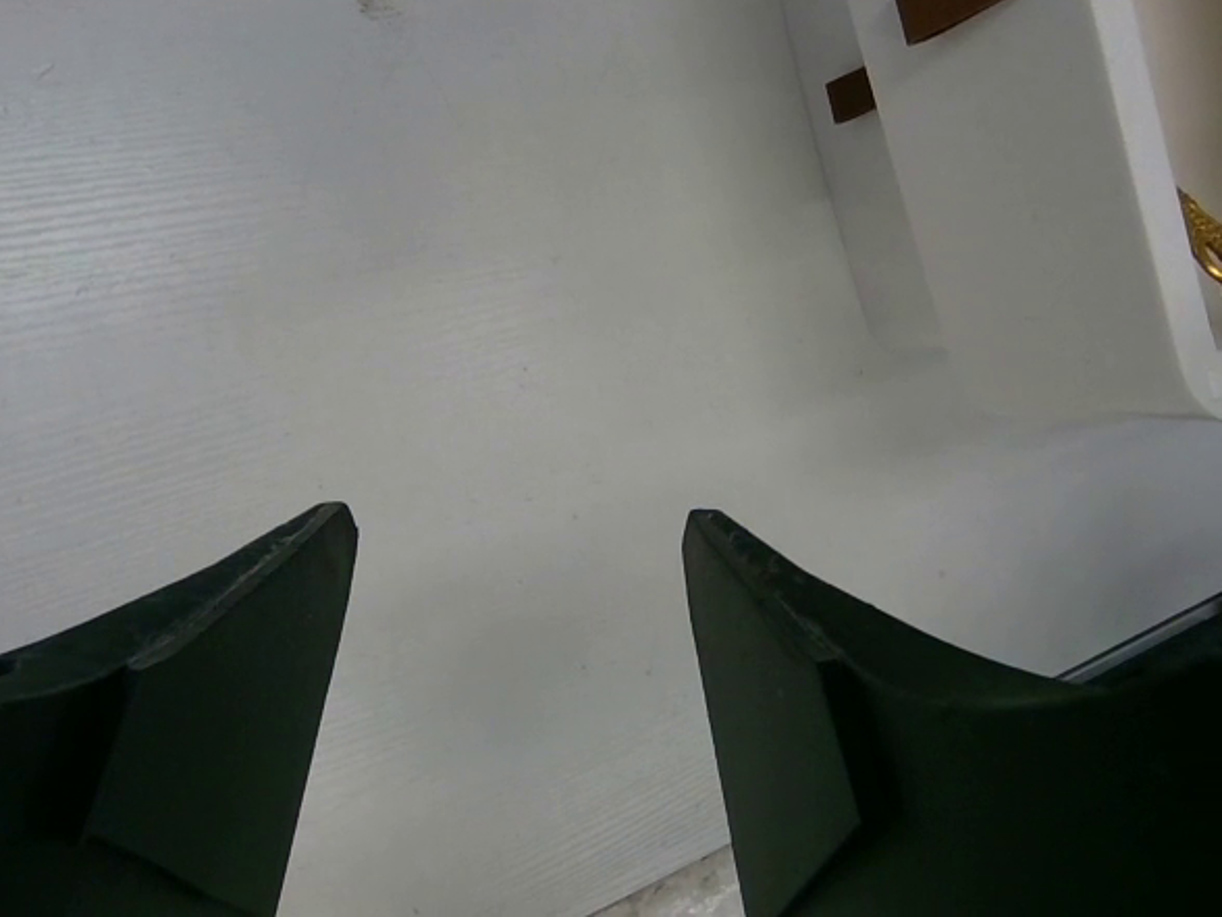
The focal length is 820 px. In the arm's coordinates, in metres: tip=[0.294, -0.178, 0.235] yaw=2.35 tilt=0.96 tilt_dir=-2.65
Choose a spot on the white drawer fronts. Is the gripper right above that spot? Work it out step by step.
White drawer fronts: pixel (1015, 169)
Going straight down, the gripper lands at: (350, 478)
Offset right in the image ≈ 0.161 m
Offset up in the image ≈ 0.094 m
Image right, in the arm's axes = (cos(yaw), sin(yaw)) = (cos(2.35), sin(2.35)) = (-0.703, 0.711)
Image up, in the arm's axes = (-sin(yaw), cos(yaw)) = (-0.711, -0.703)
Move = offset right * image right + offset up * image up = 0.161 * (-0.703, 0.711) + 0.094 * (-0.711, -0.703) = (-0.180, 0.048) m
Target = tip + move = (0.294, -0.178) + (-0.180, 0.048) = (0.114, -0.130) m
Distance to move = sqrt((-0.180)^2 + 0.048^2) = 0.186 m
Lined up (within 0.02 m)? 0.186 >= 0.02, so no
